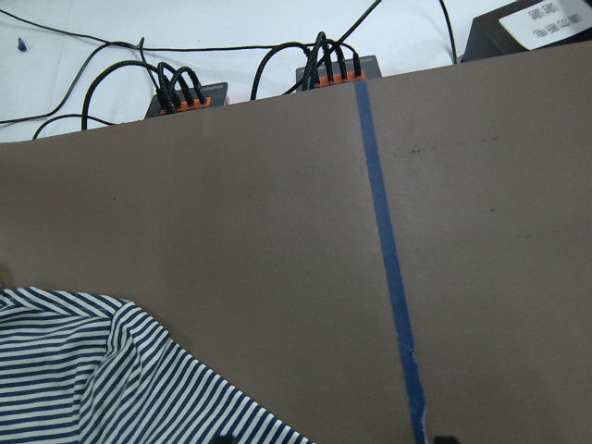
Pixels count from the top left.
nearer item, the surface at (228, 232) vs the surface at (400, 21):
the surface at (228, 232)
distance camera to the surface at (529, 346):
26.3 cm
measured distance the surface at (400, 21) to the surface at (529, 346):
41.9 cm
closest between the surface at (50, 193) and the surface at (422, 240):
the surface at (422, 240)
